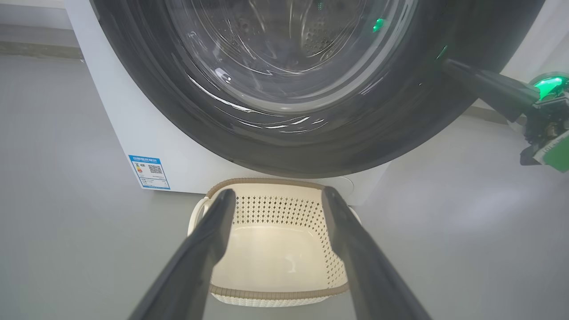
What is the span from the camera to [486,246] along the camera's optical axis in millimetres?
560

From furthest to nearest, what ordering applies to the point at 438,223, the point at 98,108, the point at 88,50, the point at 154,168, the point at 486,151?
1. the point at 486,151
2. the point at 98,108
3. the point at 438,223
4. the point at 154,168
5. the point at 88,50

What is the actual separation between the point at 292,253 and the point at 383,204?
313 millimetres

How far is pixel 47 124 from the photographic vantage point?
2.155 ft

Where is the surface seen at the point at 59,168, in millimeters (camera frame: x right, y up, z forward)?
(-596, -32, 551)

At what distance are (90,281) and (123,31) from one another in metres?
0.433

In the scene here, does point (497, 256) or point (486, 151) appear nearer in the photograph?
point (497, 256)

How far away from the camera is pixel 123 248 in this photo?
43.3 cm

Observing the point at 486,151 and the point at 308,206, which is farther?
the point at 486,151

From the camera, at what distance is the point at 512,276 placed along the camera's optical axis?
0.499 metres

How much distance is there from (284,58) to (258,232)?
0.376m

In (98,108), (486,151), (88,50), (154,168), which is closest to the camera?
(88,50)

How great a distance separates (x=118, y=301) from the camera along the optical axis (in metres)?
0.366

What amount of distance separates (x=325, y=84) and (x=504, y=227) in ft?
2.381

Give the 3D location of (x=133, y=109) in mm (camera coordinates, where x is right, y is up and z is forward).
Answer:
(-261, 82, 371)

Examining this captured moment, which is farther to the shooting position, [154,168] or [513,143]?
[513,143]

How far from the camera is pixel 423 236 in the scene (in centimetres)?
55.6

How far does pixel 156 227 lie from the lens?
477 millimetres

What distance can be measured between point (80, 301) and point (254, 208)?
1.129 ft

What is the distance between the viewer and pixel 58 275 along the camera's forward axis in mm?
377

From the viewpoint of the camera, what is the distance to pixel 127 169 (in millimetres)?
581

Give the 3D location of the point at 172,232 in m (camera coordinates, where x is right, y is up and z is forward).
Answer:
(-0.245, -0.168, 0.475)

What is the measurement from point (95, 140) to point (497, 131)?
1.799m
